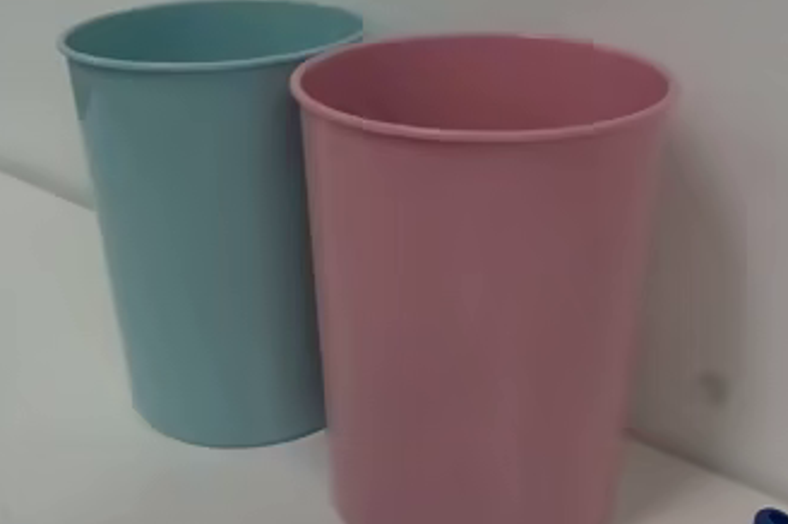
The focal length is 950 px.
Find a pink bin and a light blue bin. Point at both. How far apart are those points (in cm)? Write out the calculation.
Pink bin: at (479, 255), depth ≈ 36.1 cm
Light blue bin: at (190, 143), depth ≈ 44.7 cm
Offset in the image plane ≈ 14.0 cm
Depth offset = 44.7 - 36.1 = 8.6 cm
Straight-line distance = sqrt(offset in the image plane^2 + depth offset^2) = sqrt(14.0^2 + 8.6^2) = 16.4 cm
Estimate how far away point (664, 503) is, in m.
0.489
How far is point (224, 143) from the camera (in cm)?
44.7
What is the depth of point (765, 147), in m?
0.430
